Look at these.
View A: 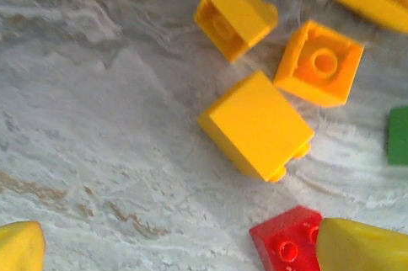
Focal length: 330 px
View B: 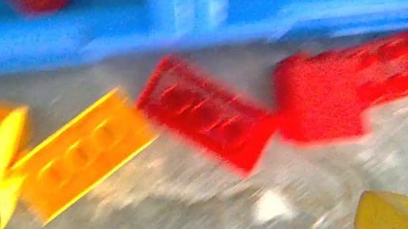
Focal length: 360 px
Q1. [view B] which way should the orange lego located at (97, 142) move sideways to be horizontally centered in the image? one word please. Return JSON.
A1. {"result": "right"}

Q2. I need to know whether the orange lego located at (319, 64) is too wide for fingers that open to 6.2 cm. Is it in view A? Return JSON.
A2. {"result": false}

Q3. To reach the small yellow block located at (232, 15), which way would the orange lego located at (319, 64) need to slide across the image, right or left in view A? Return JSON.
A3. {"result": "left"}

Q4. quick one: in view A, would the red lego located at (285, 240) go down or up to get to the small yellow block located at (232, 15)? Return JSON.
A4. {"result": "up"}

